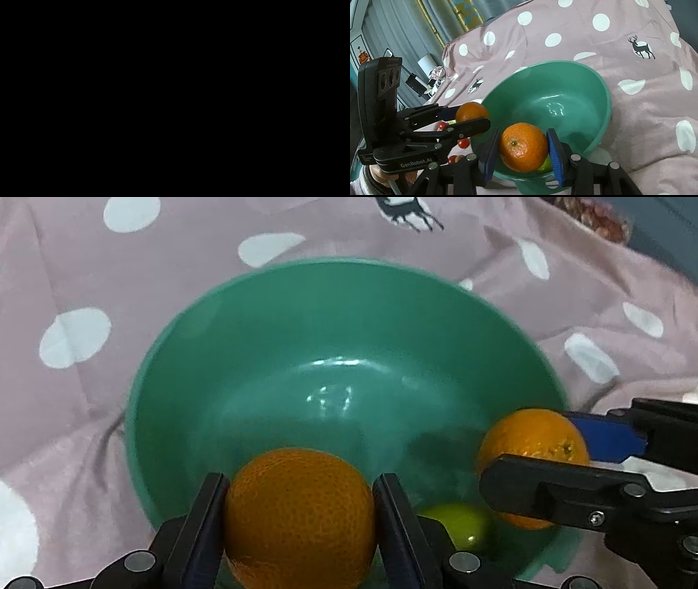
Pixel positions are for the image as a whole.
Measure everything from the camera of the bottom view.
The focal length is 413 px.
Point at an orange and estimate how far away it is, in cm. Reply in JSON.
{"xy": [299, 525], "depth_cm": 9.1}
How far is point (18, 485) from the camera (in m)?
0.188
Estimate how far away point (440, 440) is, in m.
0.245
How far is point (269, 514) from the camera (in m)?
0.093
